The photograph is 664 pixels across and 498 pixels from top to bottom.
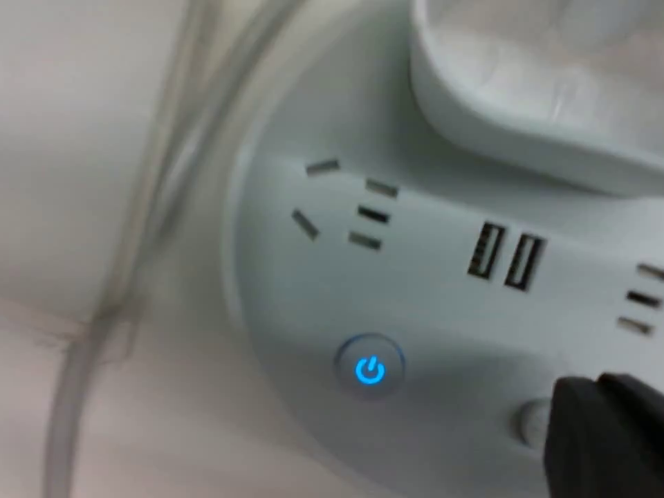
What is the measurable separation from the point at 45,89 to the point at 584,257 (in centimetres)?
12.5

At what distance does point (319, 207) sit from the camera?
0.471 feet

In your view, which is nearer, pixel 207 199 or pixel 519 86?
pixel 519 86

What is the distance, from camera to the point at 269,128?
145 millimetres

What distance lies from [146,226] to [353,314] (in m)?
0.059

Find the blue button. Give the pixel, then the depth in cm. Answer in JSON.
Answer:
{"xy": [369, 368], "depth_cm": 14.5}

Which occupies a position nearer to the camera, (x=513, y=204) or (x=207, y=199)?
(x=513, y=204)

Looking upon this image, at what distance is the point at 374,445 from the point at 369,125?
7.5cm

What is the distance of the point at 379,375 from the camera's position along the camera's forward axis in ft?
0.476

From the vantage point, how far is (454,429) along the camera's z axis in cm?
14.5

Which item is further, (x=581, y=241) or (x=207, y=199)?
(x=207, y=199)

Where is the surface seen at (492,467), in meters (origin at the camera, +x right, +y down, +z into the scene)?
(0.038, 0.051, 0.145)

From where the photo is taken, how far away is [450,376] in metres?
0.144

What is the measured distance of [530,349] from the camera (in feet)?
0.462

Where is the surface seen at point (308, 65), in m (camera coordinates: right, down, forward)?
(-0.005, -0.042, 0.144)

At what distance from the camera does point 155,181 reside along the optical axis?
15.1cm

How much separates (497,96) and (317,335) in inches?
2.68

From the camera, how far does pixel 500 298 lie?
14.1 cm
